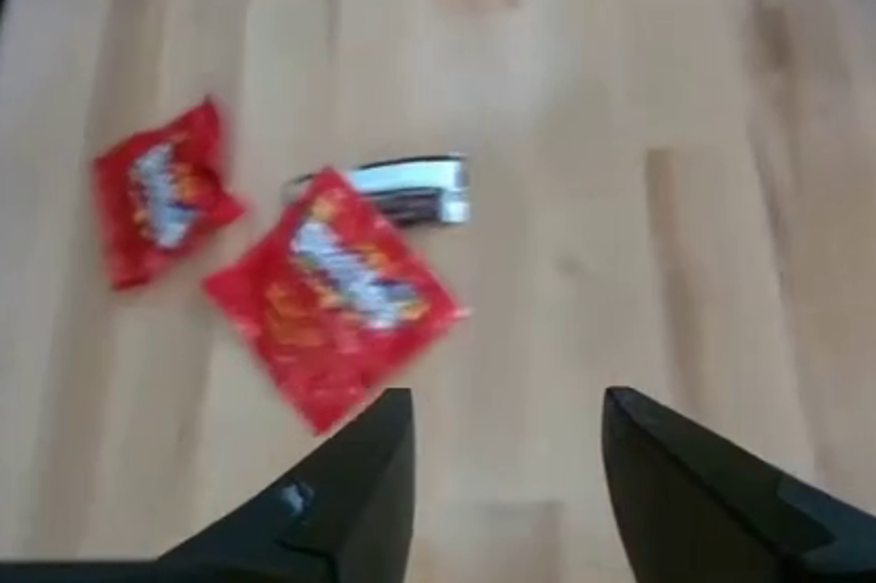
To slide the red candy packet located at <333, 299> horizontally in the image until it touches the red pack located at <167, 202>, which way does the red candy packet located at <333, 299> move, right or left?
Answer: left
After a 90-degree counterclockwise rotation of the image, is the red candy packet located at <333, 299> positioned above or below the red pack?
Answer: above
